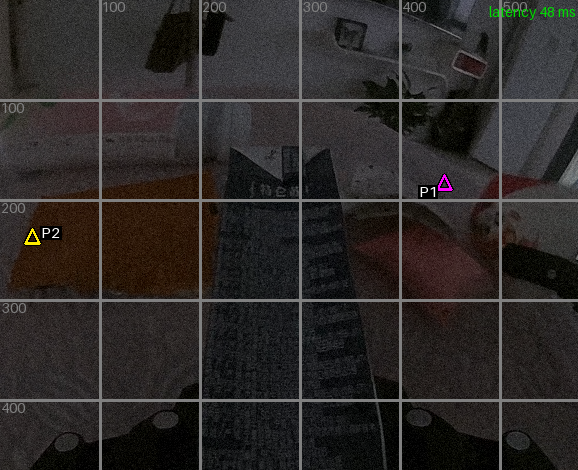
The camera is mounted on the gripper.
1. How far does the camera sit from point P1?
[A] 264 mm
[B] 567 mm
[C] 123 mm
[A]
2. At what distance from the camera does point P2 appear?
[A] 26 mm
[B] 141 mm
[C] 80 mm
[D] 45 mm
[B]
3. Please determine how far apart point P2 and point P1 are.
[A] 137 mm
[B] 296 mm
[B]
